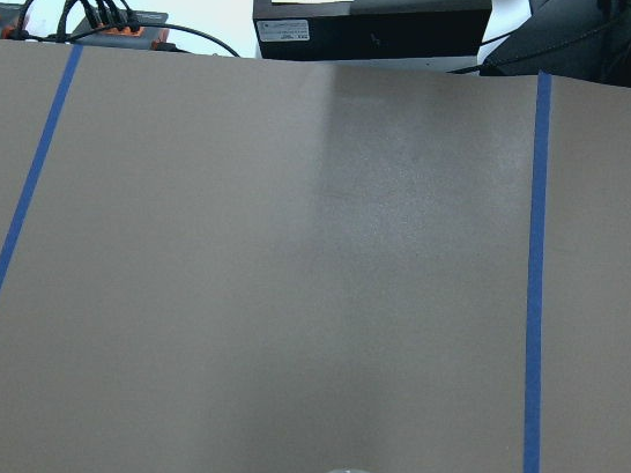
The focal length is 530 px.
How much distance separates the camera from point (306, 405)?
36.7 cm

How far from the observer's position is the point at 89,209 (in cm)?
42.4

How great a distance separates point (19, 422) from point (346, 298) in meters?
0.249

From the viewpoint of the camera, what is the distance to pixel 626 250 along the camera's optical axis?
0.386 meters

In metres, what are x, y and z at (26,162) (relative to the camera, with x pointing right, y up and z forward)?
(-0.243, 0.062, 0.442)

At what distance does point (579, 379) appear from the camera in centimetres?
36.1

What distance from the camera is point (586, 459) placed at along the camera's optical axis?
34.6 cm

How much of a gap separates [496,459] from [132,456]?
0.243m

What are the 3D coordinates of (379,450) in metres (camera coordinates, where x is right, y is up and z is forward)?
(0.042, -0.142, 0.355)

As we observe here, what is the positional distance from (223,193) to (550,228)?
249mm

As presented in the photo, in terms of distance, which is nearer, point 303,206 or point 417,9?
point 303,206

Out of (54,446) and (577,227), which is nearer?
(54,446)

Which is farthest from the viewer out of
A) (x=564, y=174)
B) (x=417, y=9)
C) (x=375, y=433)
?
(x=417, y=9)

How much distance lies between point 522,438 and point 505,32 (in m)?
0.413

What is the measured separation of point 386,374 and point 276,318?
8.7 centimetres

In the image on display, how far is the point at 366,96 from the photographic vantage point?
0.440 meters

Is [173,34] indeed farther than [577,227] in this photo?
Yes

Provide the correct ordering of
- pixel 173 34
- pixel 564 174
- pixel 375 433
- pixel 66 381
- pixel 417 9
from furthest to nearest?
pixel 173 34 > pixel 417 9 > pixel 564 174 > pixel 66 381 > pixel 375 433

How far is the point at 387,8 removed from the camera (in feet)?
1.663

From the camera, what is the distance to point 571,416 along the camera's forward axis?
1.162ft

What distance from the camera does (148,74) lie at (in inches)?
18.13

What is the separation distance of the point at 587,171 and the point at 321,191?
20.2cm

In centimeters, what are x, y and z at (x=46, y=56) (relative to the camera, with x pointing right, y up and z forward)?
(-24.2, 16.2, 47.3)
